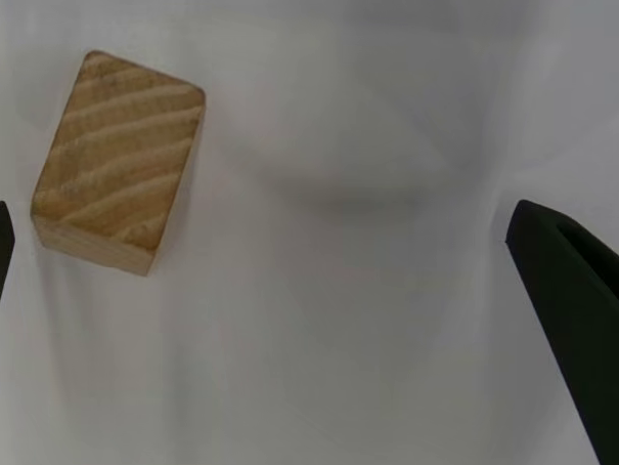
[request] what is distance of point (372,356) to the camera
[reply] about 17.1 cm
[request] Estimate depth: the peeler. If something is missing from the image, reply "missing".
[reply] missing
